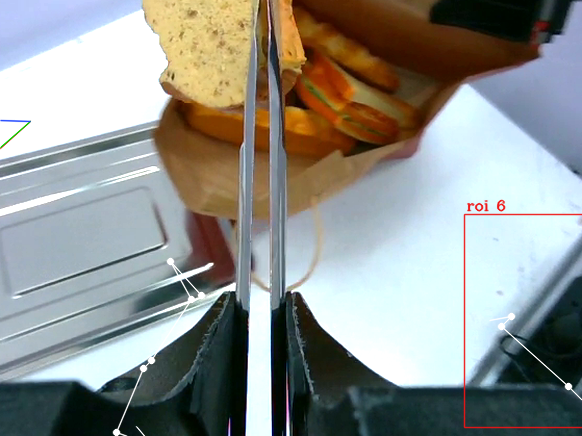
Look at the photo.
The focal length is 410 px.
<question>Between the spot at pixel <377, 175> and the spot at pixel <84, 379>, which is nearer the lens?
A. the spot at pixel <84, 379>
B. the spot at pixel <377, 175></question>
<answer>A</answer>
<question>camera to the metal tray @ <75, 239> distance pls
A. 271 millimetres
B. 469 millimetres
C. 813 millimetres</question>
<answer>B</answer>
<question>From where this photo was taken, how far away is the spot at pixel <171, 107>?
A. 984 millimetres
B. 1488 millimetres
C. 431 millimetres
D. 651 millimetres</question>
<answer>C</answer>
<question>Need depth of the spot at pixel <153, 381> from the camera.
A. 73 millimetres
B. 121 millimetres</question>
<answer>A</answer>
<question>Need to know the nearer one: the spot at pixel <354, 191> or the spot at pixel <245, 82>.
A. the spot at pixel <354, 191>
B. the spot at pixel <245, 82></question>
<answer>B</answer>
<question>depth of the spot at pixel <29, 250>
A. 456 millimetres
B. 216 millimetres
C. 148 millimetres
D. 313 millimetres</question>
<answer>A</answer>
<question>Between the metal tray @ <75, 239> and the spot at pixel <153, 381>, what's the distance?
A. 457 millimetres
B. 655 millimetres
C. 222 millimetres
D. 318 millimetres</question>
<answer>A</answer>
